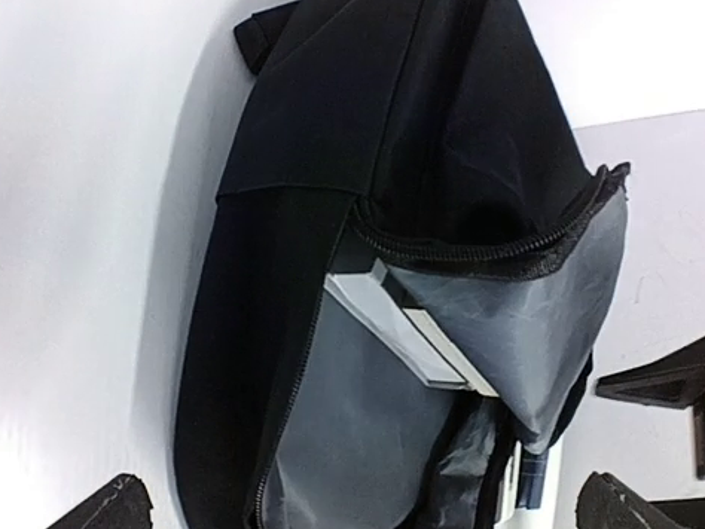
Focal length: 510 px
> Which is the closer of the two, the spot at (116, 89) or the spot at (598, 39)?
The spot at (116, 89) sits closer.
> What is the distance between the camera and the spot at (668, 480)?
Roughly 60.8 cm from the viewpoint.
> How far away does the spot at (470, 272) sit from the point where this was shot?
16.2 cm, roughly.
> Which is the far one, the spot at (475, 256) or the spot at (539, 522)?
The spot at (539, 522) is deeper.
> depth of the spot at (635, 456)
It's roughly 65.0 cm from the lens.
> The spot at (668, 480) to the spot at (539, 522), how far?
They're about 21.2 cm apart.
